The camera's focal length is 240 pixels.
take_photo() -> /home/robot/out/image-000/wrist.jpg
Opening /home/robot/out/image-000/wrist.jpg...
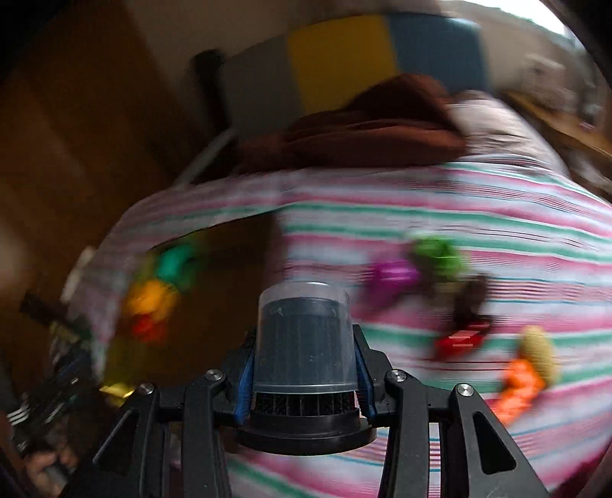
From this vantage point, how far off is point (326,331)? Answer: 3.7 inches.
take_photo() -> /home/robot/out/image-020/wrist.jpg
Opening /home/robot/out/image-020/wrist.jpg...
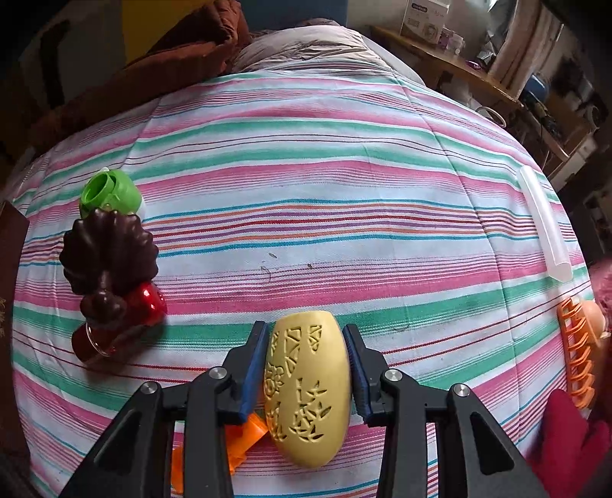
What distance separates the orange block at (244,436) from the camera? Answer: 3.6 inches.
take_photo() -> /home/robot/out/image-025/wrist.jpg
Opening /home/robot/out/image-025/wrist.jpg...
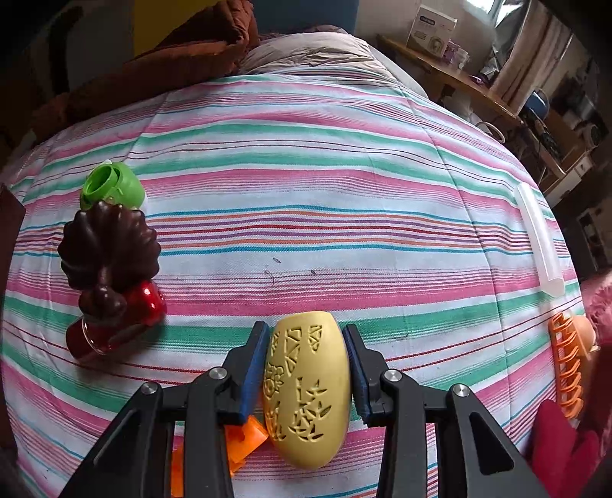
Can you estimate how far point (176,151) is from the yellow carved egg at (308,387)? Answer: 9.0 inches.
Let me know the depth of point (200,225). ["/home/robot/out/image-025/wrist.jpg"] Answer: 6.2 inches.
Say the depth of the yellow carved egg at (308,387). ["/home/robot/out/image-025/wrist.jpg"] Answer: 3.5 inches.
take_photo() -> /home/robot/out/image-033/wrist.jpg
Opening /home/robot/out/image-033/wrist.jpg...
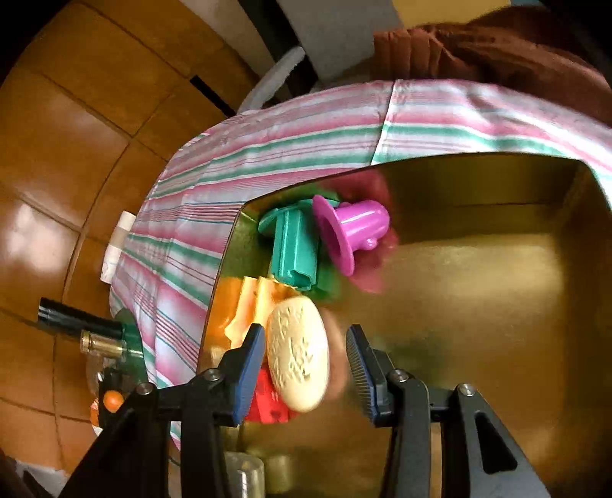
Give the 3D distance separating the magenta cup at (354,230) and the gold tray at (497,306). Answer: 4.3 inches.
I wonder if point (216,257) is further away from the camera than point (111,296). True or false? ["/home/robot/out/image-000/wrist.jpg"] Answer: False.
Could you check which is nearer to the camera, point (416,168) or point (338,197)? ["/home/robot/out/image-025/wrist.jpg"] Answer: Point (338,197).
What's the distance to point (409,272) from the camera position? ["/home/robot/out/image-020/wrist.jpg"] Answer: 6.1 inches.
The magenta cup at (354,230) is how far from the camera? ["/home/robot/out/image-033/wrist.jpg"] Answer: 5.7 inches.
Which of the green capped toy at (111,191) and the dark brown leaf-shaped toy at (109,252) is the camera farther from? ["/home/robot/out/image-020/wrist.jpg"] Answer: The green capped toy.
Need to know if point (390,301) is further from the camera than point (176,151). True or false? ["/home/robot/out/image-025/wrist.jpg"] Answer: False.
